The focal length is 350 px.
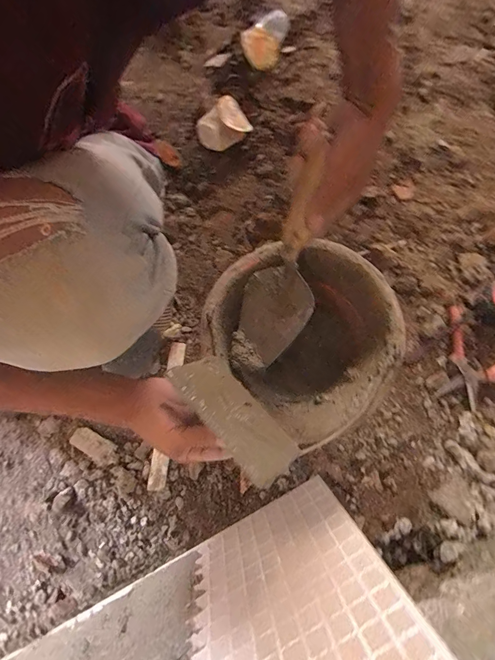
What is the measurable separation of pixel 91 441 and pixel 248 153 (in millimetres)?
590

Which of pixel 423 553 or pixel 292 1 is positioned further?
pixel 292 1

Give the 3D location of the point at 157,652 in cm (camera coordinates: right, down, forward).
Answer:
(-10.2, 36.4, 39.2)

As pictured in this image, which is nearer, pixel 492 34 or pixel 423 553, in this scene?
pixel 423 553

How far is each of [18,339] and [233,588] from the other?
409mm

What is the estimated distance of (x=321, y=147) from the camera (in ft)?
1.110

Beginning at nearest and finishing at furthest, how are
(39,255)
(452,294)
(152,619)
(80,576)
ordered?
(39,255), (152,619), (80,576), (452,294)

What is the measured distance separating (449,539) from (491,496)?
0.096 m

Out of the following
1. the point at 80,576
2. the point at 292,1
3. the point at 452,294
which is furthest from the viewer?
the point at 292,1

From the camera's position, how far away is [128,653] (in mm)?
412

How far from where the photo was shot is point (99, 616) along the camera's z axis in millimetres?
499

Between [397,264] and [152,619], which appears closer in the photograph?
[152,619]

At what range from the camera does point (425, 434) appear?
22.75 inches

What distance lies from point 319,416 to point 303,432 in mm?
47

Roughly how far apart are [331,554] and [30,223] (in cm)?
44.0

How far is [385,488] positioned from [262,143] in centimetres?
66.2

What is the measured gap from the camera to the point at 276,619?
35.9 centimetres

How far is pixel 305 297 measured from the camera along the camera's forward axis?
0.441m

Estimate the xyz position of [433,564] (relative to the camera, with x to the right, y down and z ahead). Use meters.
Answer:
(0.275, 0.348, 0.513)

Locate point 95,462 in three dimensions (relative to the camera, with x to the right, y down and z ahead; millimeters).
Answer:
(-244, 212, 554)

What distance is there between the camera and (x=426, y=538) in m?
0.539

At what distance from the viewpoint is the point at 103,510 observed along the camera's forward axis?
1.792ft

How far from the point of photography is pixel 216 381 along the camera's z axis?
14.17 inches
